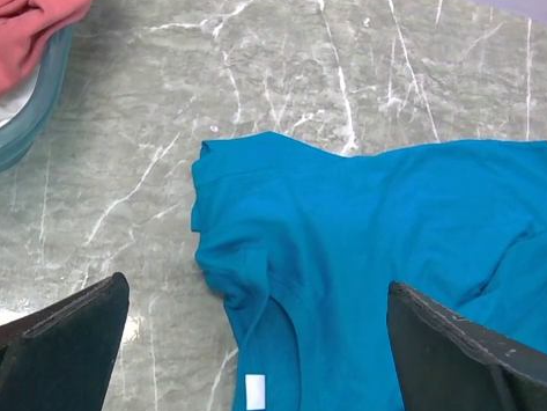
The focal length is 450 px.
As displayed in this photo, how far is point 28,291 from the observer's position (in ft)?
1.093

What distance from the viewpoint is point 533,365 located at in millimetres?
78

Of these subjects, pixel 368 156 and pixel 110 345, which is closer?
pixel 110 345

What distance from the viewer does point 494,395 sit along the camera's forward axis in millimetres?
75

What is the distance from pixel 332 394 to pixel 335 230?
0.470 ft

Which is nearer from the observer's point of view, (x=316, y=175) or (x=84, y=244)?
(x=84, y=244)

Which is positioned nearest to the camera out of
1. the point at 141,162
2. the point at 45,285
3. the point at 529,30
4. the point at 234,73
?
the point at 45,285

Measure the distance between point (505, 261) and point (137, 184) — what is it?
0.369 meters

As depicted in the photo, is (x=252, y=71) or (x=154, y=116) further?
(x=252, y=71)

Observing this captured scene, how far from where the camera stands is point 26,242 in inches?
13.62

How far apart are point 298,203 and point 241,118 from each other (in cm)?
10.5

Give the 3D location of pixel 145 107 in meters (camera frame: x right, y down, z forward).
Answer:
(-0.118, -0.090, 0.423)

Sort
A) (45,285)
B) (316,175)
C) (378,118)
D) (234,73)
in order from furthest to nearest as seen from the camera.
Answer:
(378,118) → (234,73) → (316,175) → (45,285)

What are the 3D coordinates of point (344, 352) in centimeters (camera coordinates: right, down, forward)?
(5.9, 12.4, 37.3)

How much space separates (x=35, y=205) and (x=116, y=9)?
21.7cm

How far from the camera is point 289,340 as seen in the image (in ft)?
1.198

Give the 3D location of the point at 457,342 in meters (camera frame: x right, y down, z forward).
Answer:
(0.038, 0.028, 0.091)

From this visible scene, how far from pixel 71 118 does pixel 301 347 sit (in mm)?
277

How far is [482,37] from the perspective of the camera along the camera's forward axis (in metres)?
0.618

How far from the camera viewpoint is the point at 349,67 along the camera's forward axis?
1.709 feet

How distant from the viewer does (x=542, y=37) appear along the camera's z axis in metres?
0.663

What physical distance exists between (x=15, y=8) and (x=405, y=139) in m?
0.380

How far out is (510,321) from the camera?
0.448 metres
